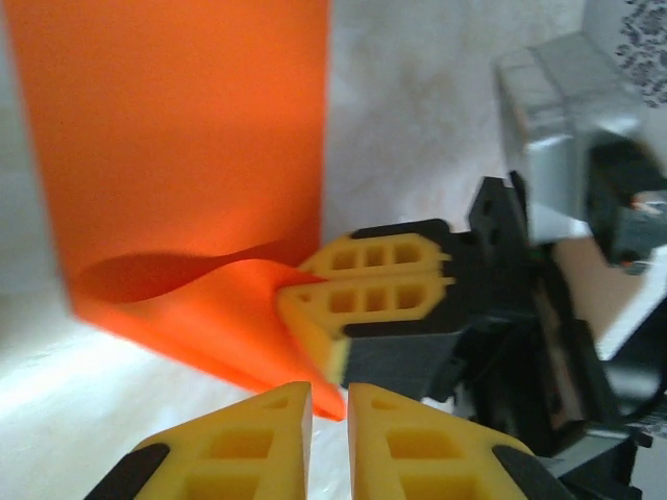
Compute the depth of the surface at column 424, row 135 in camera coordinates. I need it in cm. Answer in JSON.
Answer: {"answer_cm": 23.6}
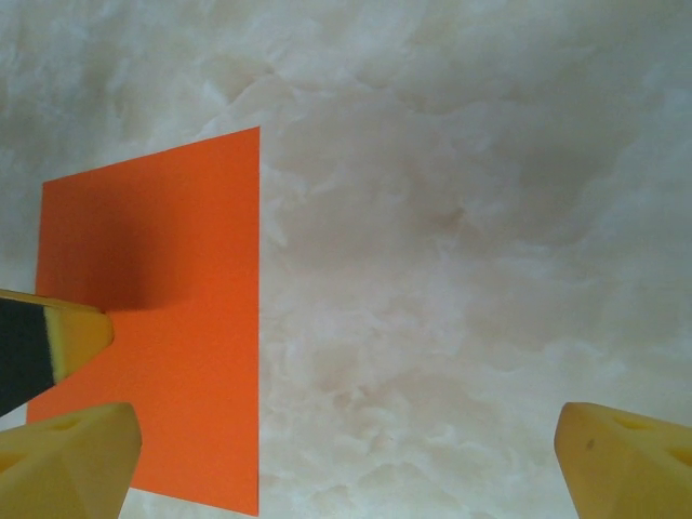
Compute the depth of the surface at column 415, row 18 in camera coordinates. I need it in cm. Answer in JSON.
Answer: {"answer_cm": 19.3}
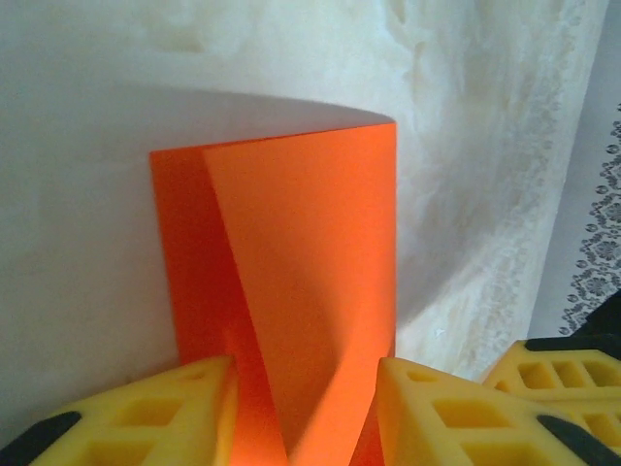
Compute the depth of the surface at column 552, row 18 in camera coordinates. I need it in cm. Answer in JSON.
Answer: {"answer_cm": 28.7}
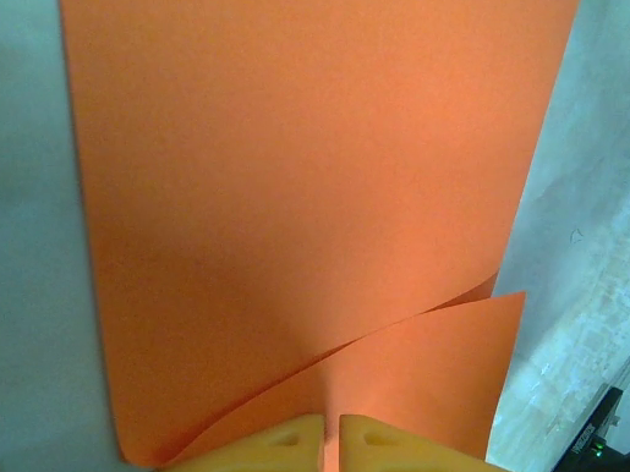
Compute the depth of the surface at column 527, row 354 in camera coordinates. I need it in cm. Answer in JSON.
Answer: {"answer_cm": 18.8}
